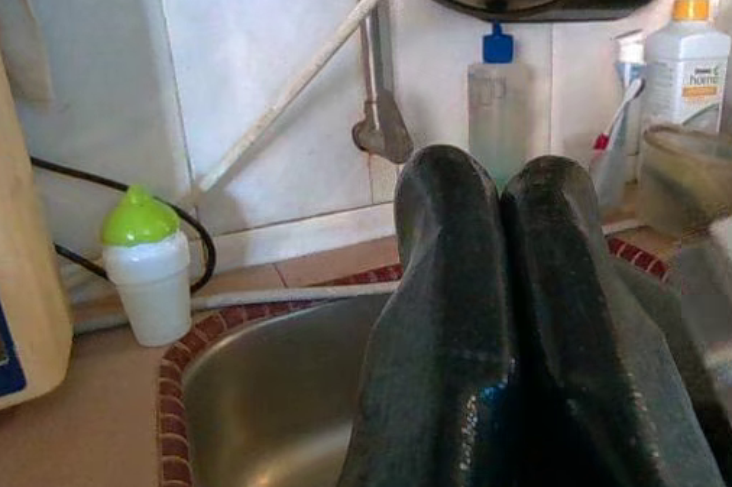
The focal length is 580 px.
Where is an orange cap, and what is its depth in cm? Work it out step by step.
Location: (689, 9)
Edges: (673, 9), (709, 9)
Span in pixels = 709 − 673 = 36 px
Real span ≈ 4.3 cm
Depth = focal length × real span ÷ span in pixels = 580 × 4.3 ÷ 36 = 69.3 cm
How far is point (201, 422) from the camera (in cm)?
39.1
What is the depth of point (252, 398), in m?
0.45
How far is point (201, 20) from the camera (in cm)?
47.8
